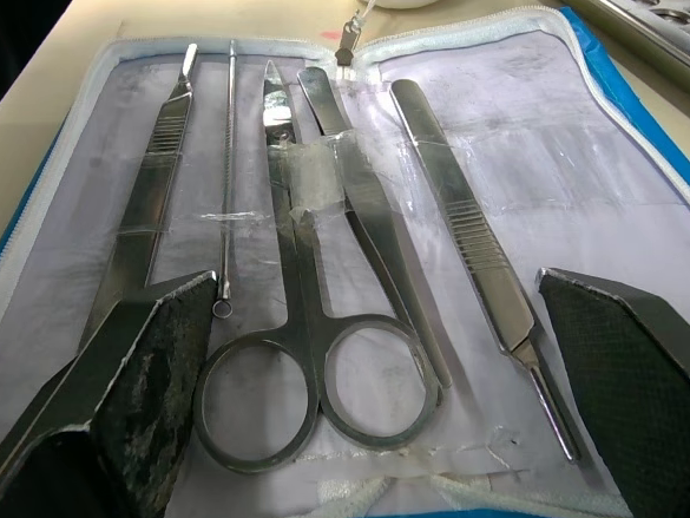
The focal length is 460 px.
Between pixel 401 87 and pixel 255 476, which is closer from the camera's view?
pixel 255 476

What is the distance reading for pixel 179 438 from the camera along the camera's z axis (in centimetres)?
7.7

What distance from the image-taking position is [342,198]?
0.117 meters

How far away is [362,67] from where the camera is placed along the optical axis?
0.520ft

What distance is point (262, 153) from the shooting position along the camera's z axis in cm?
13.0

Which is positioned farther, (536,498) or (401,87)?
(401,87)

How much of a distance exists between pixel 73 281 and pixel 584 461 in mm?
106

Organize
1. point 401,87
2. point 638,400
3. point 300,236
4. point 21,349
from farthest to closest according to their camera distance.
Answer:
point 401,87 → point 300,236 → point 21,349 → point 638,400

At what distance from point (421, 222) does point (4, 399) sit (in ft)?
0.306

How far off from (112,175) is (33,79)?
0.078m

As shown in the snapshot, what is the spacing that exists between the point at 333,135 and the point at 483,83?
57mm

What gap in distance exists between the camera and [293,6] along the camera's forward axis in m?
0.200

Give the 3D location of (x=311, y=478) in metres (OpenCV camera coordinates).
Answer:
(-0.006, 0.038, 0.079)

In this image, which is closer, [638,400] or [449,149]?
[638,400]

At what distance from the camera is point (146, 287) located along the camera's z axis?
10.1 cm

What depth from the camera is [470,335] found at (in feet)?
0.311

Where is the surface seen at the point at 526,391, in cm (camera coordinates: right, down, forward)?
(3.4, 2.5, 8.8)

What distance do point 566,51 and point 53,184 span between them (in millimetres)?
166

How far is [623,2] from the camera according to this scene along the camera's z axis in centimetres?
17.6

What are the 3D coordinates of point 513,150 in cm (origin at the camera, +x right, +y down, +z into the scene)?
(4.6, -3.0, 12.8)

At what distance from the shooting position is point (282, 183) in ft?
0.397

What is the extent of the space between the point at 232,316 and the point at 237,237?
0.022m

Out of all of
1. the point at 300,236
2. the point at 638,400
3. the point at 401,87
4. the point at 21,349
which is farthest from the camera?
the point at 401,87
